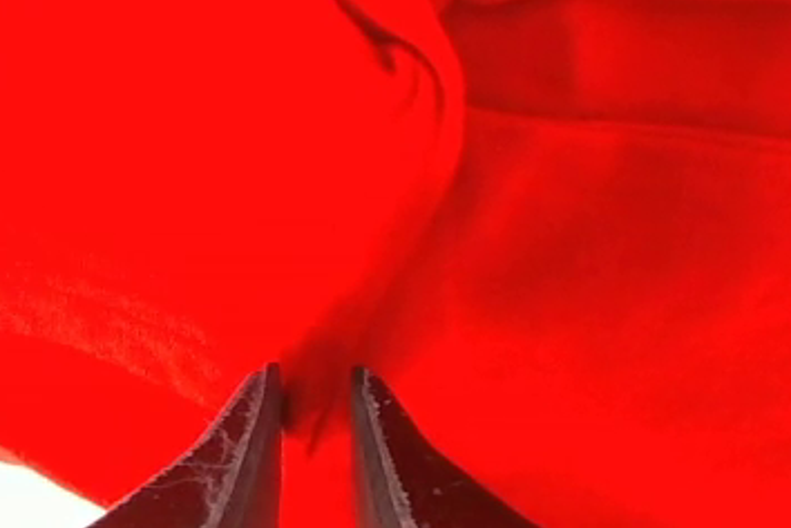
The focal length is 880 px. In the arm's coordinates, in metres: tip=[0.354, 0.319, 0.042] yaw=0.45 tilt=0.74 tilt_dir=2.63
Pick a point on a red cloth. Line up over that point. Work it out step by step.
Red cloth: at (579, 83)
Spot straight below the gripper: (322, 385)
Offset right in the picture ≈ 0.036 m
Offset up in the picture ≈ 0.051 m
Picture right, in the arm's axes = (cos(yaw), sin(yaw)) = (cos(0.45), sin(0.45)) = (0.900, 0.435)
Picture up, in the arm's axes = (-sin(yaw), cos(yaw)) = (-0.435, 0.900)
Move = offset right * picture right + offset up * picture up = 0.036 * (0.900, 0.435) + 0.051 * (-0.435, 0.900) = (0.010, 0.062) m
Goal = tip + move = (0.354, 0.319) + (0.010, 0.062) = (0.364, 0.381) m
Length of the move = sqrt(0.010^2 + 0.062^2) = 0.063 m
Already lined up (within 0.02 m)? 0.063 >= 0.02, so no
